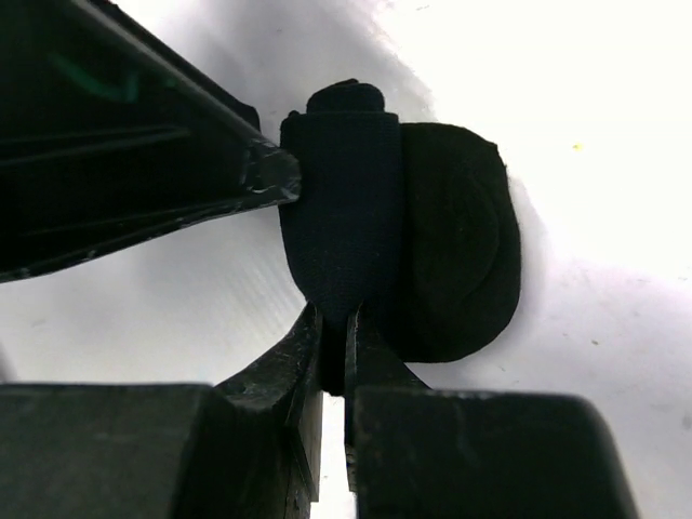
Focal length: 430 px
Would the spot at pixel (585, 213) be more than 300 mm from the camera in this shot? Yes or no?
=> No.
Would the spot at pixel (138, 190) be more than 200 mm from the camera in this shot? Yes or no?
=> No.
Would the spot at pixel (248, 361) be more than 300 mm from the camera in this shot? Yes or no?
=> No.
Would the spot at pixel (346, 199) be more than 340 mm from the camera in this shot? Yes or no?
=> No.
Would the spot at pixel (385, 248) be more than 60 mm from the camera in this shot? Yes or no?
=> Yes.
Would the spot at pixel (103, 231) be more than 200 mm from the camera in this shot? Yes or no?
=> No.
